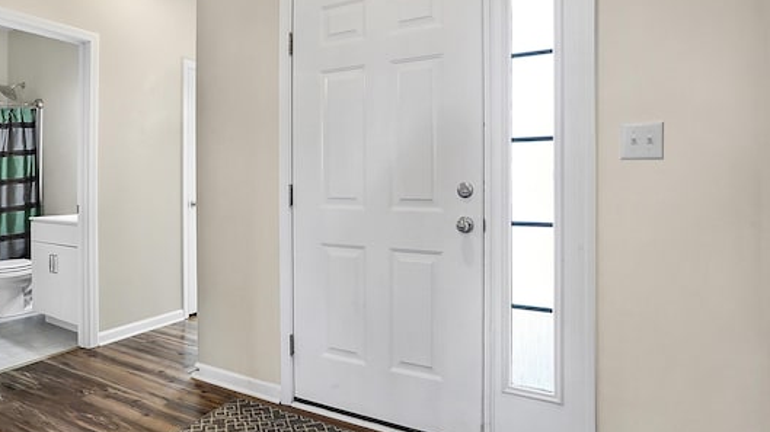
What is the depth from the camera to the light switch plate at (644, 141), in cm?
164.1
